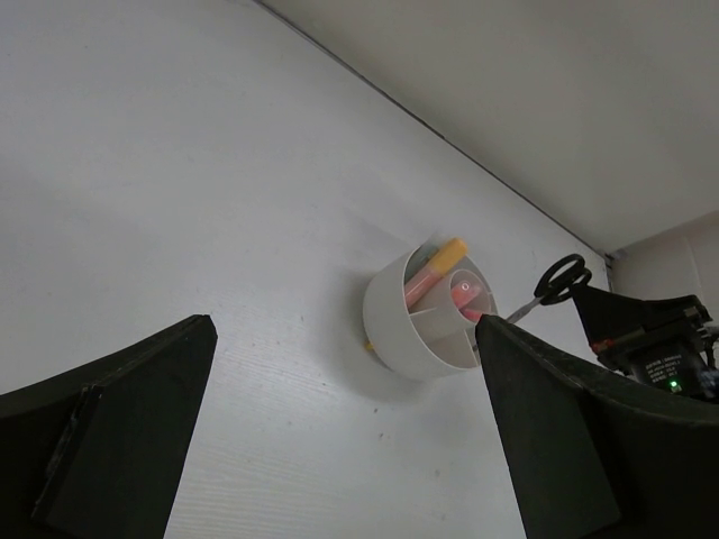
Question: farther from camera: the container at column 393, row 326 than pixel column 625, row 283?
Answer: No

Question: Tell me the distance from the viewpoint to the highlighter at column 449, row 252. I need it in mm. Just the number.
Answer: 463

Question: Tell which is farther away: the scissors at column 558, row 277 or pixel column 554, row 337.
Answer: pixel column 554, row 337

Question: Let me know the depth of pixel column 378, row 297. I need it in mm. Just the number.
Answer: 477

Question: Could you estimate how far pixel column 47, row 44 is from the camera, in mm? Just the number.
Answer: 413

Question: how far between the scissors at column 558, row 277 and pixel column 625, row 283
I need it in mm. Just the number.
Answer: 638

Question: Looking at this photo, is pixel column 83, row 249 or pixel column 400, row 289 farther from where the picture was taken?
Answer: pixel column 400, row 289

